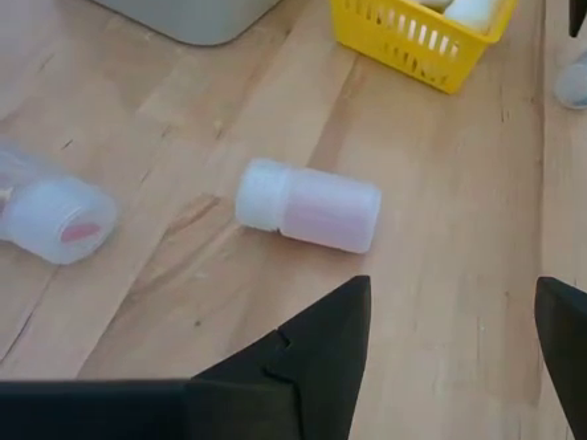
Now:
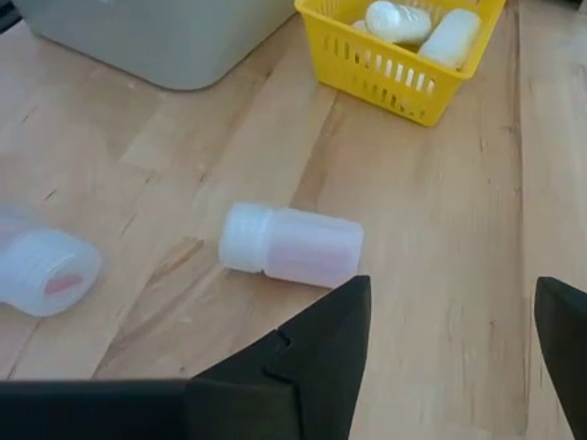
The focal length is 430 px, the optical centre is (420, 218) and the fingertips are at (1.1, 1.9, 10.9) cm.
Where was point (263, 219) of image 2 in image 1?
[279, 180]
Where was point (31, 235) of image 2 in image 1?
[49, 183]
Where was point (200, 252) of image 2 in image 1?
[217, 208]
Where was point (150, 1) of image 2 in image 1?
out of view
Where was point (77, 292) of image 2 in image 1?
[94, 241]
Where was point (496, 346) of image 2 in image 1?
[511, 316]
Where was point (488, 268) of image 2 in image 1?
[505, 240]
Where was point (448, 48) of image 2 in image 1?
[473, 11]
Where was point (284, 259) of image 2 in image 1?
[300, 220]
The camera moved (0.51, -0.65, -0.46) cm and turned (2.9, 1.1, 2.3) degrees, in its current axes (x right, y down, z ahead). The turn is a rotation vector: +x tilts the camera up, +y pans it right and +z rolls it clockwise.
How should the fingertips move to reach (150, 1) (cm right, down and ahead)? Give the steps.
Match in image 1: out of view, so can't triangulate
Estimated depth: about 21.8 cm
Right of the camera: about -13.9 cm
Down from the camera: about -11.2 cm
From the fingertips = (right, down, depth) - fingertips = (-13.9, -11.2, 21.8) - (1.1, 1.9, 10.9) = (-15.0, -13.1, 10.9) cm
Between the fingers? no
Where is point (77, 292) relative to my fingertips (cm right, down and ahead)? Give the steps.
Match in image 1: (94, 241)
Lens distortion: small
With the camera's turn undone = (94, 241) rotated by (-2.9, -1.1, -2.3) degrees = (81, 277)
Disparity in y = 277 - 292 = -15 px
Pixels from centre = 277 - 218 = 59 px
Depth = (focal length * move down - pixels from centre * move ahead) / disparity = (430 * (-0.65) - 59 * (-0.46)) / (-15) = (-279.5 - (-27.14)) / (-15) = -252.36 / (-15) = 16.8 cm
Right of the camera: about -13.6 cm
Down from the camera: about 2.9 cm
From the fingertips = (right, down, depth) - fingertips = (-13.6, 2.9, 16.8) - (1.1, 1.9, 10.9) = (-14.7, 1.0, 5.9) cm
Between the fingers? no
